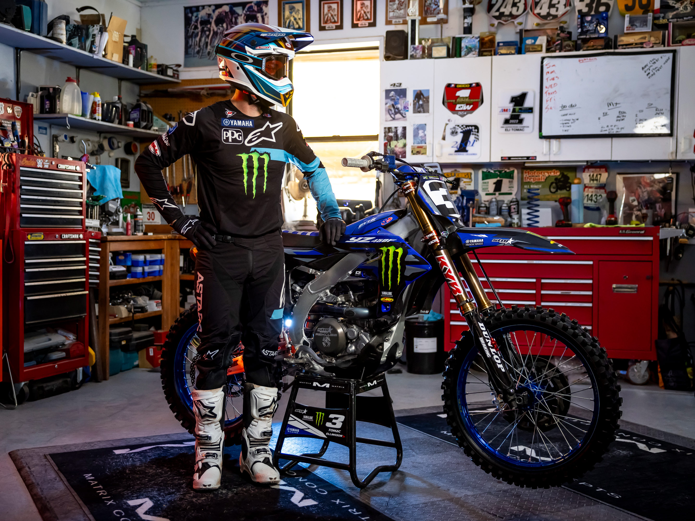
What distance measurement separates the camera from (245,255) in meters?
2.29

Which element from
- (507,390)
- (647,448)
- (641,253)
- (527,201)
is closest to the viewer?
(507,390)

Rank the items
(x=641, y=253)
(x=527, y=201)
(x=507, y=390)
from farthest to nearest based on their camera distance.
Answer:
(x=527, y=201), (x=641, y=253), (x=507, y=390)

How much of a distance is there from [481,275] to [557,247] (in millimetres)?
2064

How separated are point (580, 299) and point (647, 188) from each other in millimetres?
1244

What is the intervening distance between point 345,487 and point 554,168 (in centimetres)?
351

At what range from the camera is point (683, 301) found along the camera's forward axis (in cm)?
471

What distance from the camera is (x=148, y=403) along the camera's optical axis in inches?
140

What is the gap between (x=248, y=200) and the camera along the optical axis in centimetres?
230

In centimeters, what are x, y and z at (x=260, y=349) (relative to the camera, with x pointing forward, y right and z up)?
(236, -33, -33)

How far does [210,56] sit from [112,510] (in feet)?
14.8

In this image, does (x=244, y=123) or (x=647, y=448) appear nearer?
(x=244, y=123)

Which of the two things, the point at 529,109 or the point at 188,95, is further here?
the point at 188,95

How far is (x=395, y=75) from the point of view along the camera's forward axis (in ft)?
16.2

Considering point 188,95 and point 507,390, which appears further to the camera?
point 188,95

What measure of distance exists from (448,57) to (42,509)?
4.12m

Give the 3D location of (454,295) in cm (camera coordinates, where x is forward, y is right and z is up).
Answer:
(222, 38, -12)

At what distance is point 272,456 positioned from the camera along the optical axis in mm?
2506

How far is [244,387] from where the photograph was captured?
2426 mm

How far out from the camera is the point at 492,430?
9.84 ft

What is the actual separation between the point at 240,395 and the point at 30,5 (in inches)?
126

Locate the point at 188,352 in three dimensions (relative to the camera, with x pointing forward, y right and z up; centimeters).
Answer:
(273, -69, -40)

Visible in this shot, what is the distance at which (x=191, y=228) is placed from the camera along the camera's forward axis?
2254 mm
